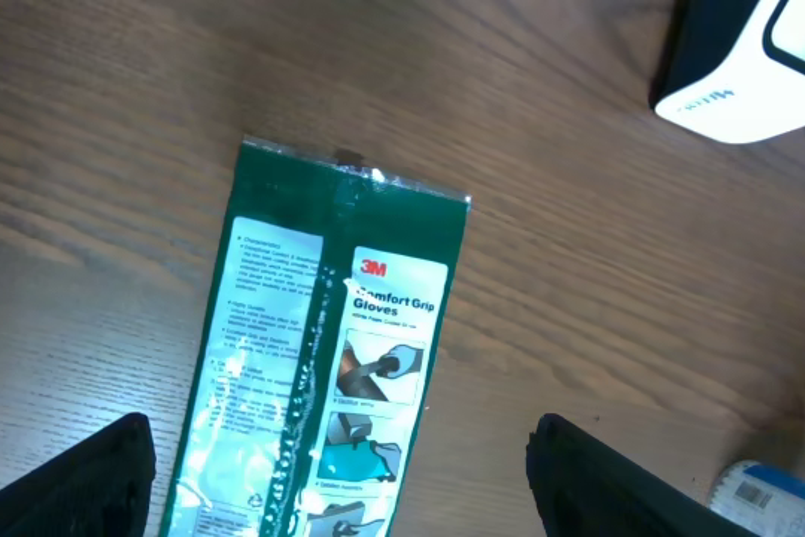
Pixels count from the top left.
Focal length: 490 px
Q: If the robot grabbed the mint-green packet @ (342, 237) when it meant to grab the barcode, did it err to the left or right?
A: left
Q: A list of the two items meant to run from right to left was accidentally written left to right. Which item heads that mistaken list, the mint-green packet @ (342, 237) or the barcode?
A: the mint-green packet
